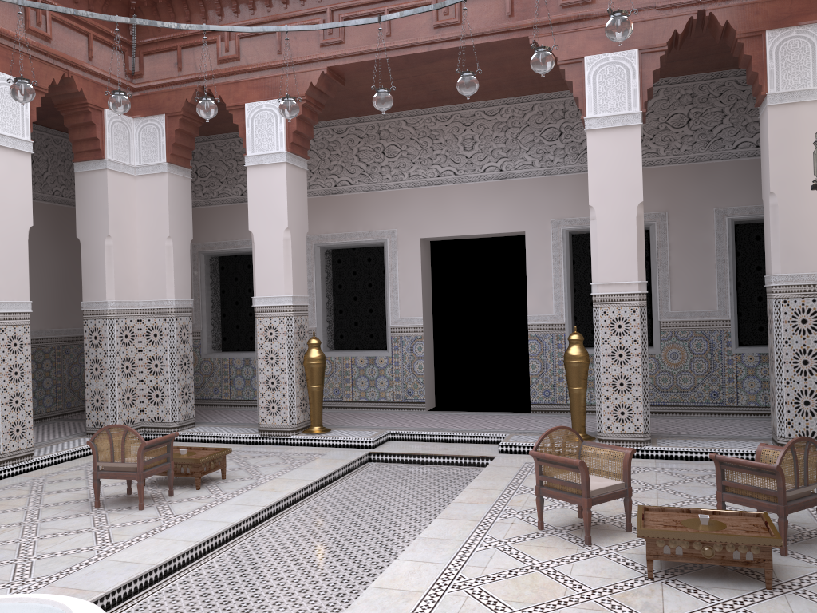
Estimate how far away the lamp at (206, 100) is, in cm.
269.8
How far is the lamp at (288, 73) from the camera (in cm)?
273.1
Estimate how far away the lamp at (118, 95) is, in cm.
259.8
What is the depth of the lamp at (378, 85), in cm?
266.1
